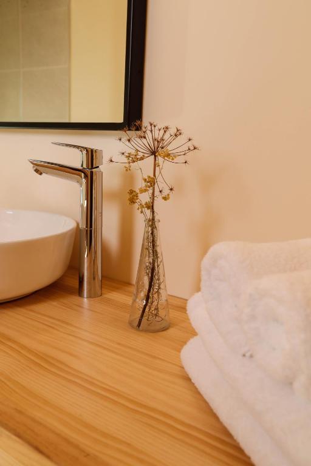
Determine whether the dried flower stem is positioned at a distance of less than 80 inches from the camera. (yes/no)
yes

What depth would a depth sensor at the camera report for the conical glass vase at pixel <150, 285>?
38.0 inches

Tell me the distance between the camera and the chrome faucet.
42.2 inches

In three-dimensional space, how far apart are the chrome faucet at pixel <87, 213> and the faucet lever handle at pixel <86, 155>?
4.5 inches

From the camera, how far is the faucet lever handle?
41.4 inches

what depth is the spot at <188, 216> at
43.0 inches

